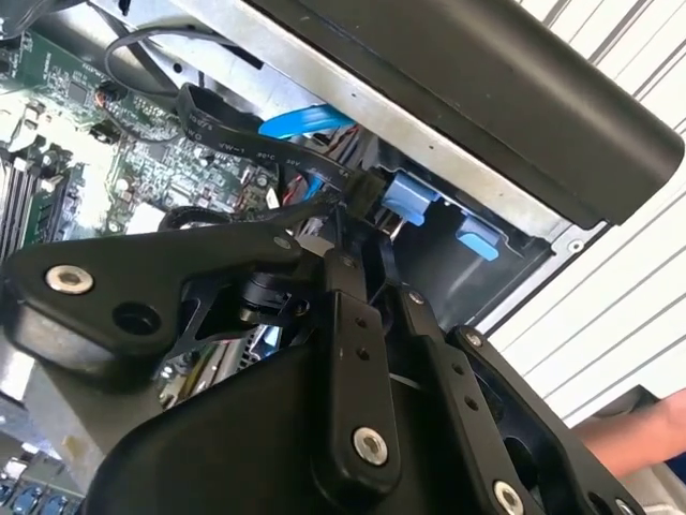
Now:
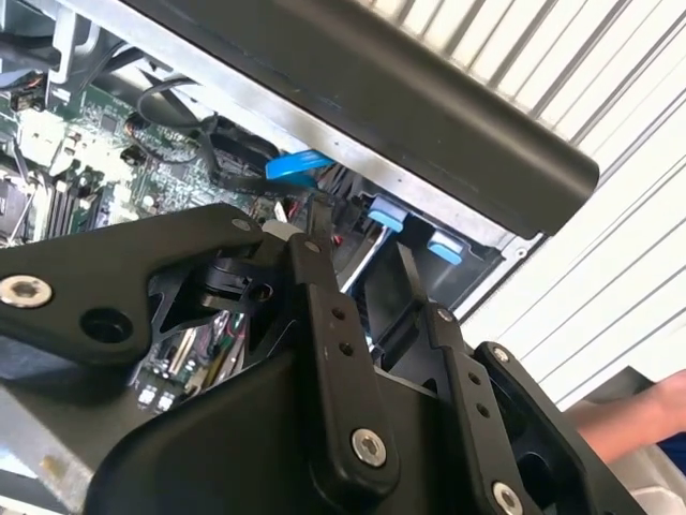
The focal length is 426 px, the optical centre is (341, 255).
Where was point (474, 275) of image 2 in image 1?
[508, 275]
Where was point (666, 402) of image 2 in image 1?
[671, 421]
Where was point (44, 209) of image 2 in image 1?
[3, 190]
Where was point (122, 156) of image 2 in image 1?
[92, 131]
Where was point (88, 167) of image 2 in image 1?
[54, 146]
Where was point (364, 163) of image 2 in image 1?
[387, 123]
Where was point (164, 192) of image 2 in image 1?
[140, 176]
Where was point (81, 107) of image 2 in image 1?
[45, 73]
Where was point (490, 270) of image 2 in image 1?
[532, 269]
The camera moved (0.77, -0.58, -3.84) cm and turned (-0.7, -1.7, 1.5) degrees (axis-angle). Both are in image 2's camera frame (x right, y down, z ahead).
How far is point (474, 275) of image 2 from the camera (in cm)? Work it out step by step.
Same point in image 1: (508, 275)
Lens distortion: small
With the camera's turn undone = (508, 275) rotated by (0.7, 1.7, -1.5) degrees = (523, 265)
Disparity in x = 523 − 474 = 49 px
Pixels from centre = 523 − 341 = 182 px
Depth = (focal length × move right − pixels from centre × move ahead) ÷ disparity = (426 × 0.77 − 182 × (-3.84)) ÷ 49 = (328.02 − (-698.88)) ÷ 49 = 1026.9 ÷ 49 = 21.0 cm
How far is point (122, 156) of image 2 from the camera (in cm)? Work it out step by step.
Same point in image 1: (92, 131)
Lens distortion: small
With the camera's turn undone = (92, 131) rotated by (0.7, 1.7, -1.5) degrees = (105, 134)
Disparity in y = 134 − 156 = -22 px
Pixels from centre = 134 − 255 = -121 px
Depth = (focal length × move down − pixels from centre × move ahead) ÷ disparity = (426 × (-0.58) − (-121) × (-3.84)) ÷ (-22) = (-247.08 − 464.64) ÷ (-22) = -711.72 ÷ (-22) = 32.4 cm
